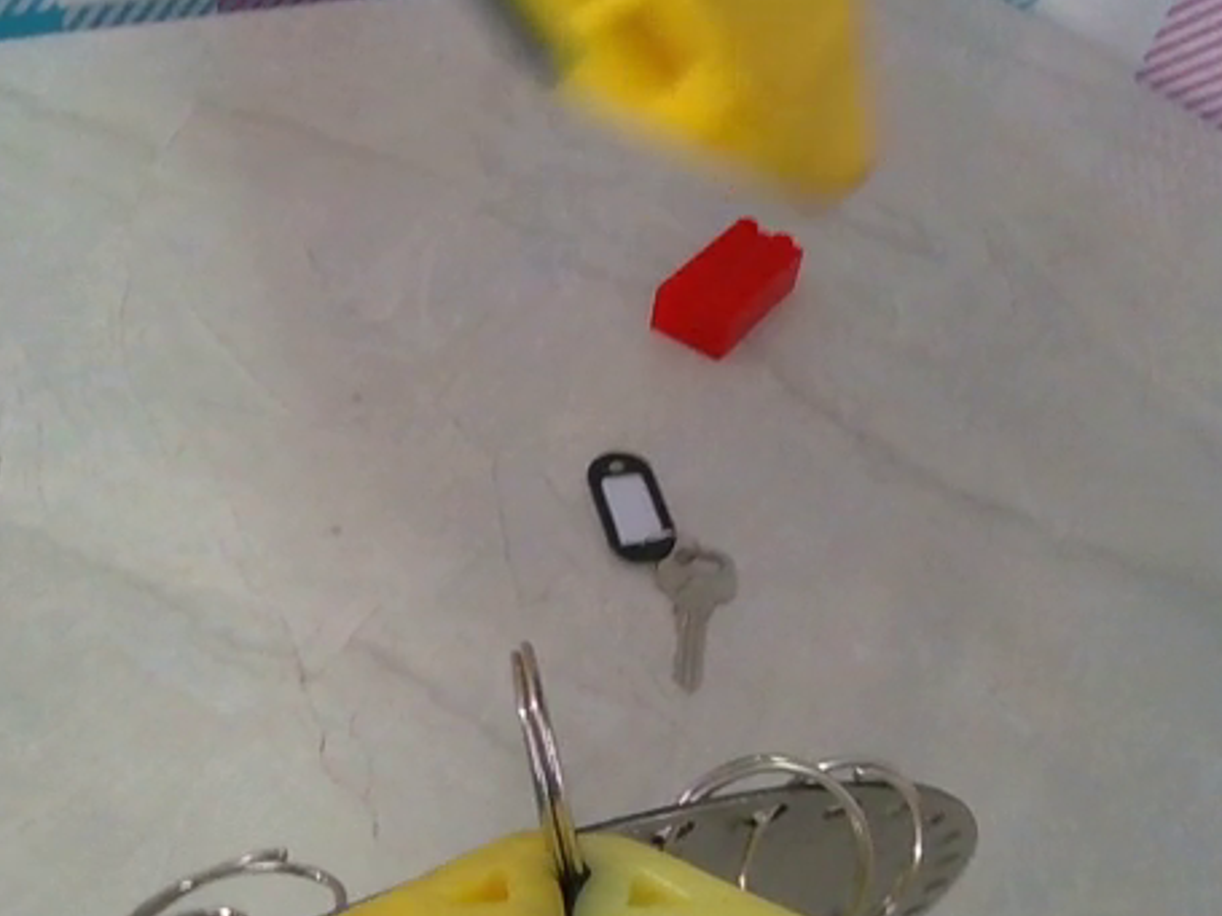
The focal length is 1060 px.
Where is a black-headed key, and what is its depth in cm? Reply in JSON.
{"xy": [648, 535], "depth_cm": 33.3}
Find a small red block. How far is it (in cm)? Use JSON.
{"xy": [726, 291], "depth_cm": 39.8}
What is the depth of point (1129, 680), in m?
0.31
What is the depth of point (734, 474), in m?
0.36
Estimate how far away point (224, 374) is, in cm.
37.6
